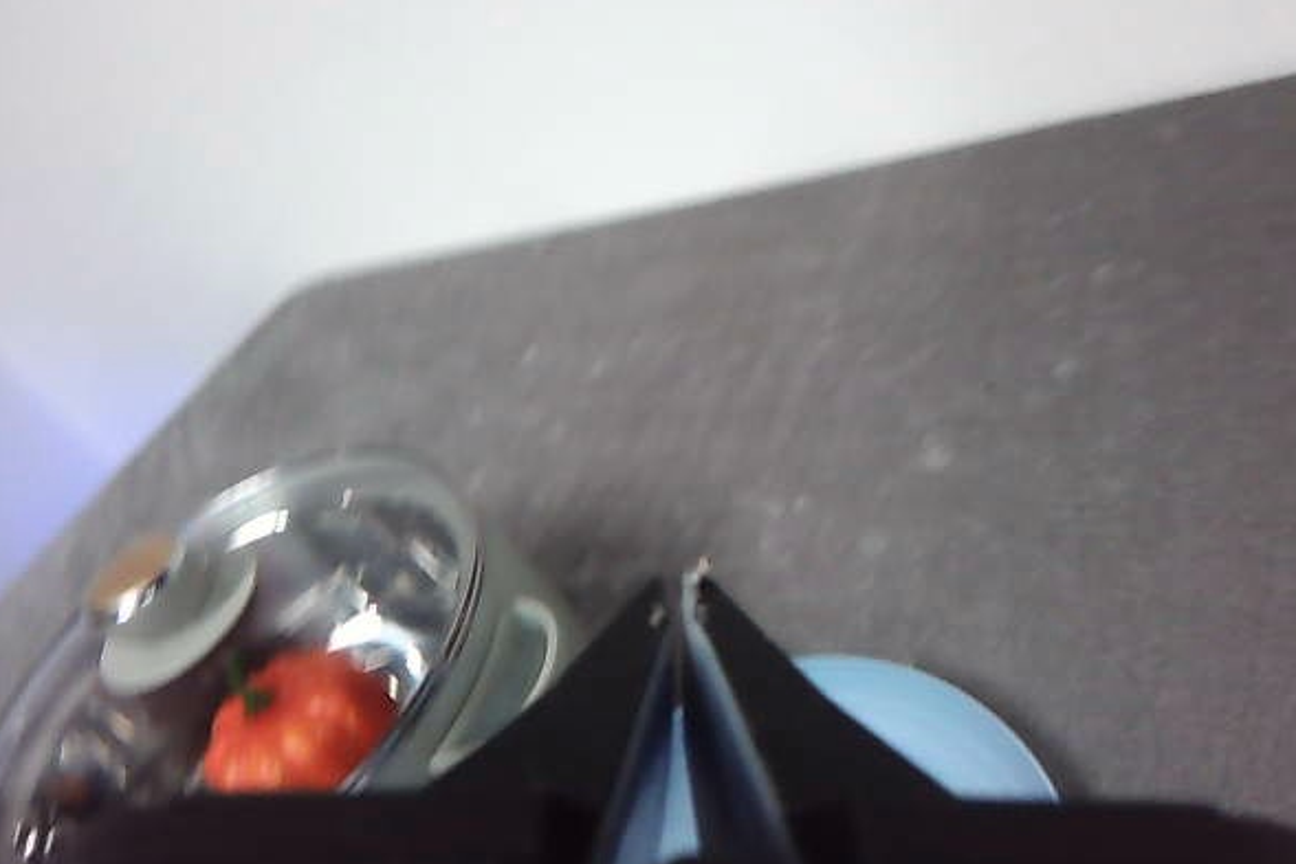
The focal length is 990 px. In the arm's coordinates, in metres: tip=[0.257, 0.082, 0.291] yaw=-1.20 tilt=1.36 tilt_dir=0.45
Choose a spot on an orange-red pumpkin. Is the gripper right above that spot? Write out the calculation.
Orange-red pumpkin: pixel (295, 722)
Going straight down, the gripper lands: below the picture
Offset right in the picture ≈ -0.233 m
Offset up in the picture ≈ 0.173 m
Picture right, in the arm's axes = (cos(yaw), sin(yaw)) = (cos(-1.20), sin(-1.20)) = (0.362, -0.932)
Picture up, in the arm's axes = (-sin(yaw), cos(yaw)) = (0.932, 0.362)
Move = offset right × picture right + offset up × picture up = -0.233 × (0.362, -0.932) + 0.173 × (0.932, 0.362) = (0.077, 0.280) m
Target = tip + move = (0.257, 0.082) + (0.077, 0.280) = (0.334, 0.362) m
Distance to move = √(0.077² + 0.280²) = 0.290 m
Lined up (within 0.02 m)? 0.290 ≥ 0.02, so no
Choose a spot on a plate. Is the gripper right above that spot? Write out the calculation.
Plate: pixel (927, 730)
Going straight down, the gripper lands: below the picture
Offset right in the picture ≈ 0.014 m
Offset up in the picture ≈ 0.163 m
Picture right, in the arm's axes = (cos(yaw), sin(yaw)) = (cos(-1.20), sin(-1.20)) = (0.362, -0.932)
Picture up, in the arm's axes = (-sin(yaw), cos(yaw)) = (0.932, 0.362)
Move = offset right × picture right + offset up × picture up = 0.014 × (0.362, -0.932) + 0.163 × (0.932, 0.362) = (0.157, 0.046) m
Target = tip + move = (0.257, 0.082) + (0.157, 0.046) = (0.414, 0.128) m
Distance to move = √(0.157² + 0.046²) = 0.164 m
Lined up (within 0.02 m)? 0.164 ≥ 0.02, so no
